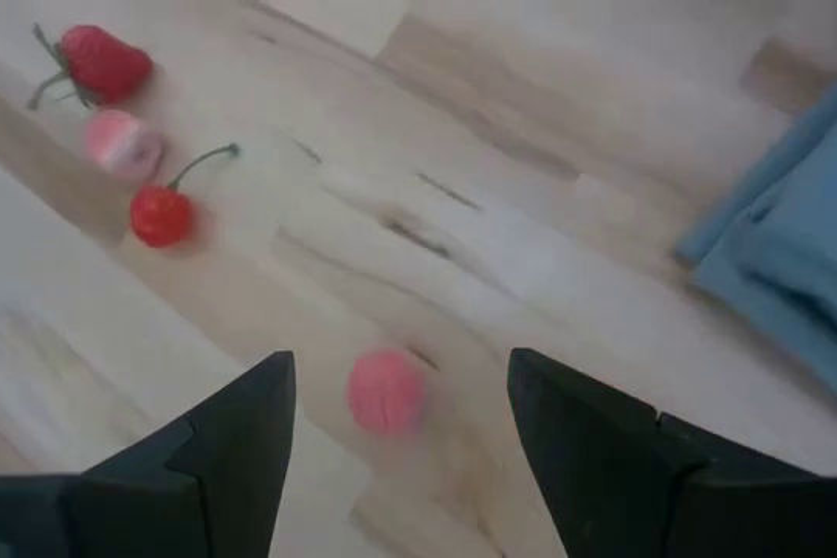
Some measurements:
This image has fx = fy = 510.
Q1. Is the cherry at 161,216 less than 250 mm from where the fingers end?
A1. yes

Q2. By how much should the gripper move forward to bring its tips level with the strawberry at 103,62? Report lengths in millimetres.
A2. approx. 136 mm

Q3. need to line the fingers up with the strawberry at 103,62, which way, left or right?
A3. left

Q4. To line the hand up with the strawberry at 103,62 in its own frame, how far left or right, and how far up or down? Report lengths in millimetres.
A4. 119 mm to the left and 68 mm up

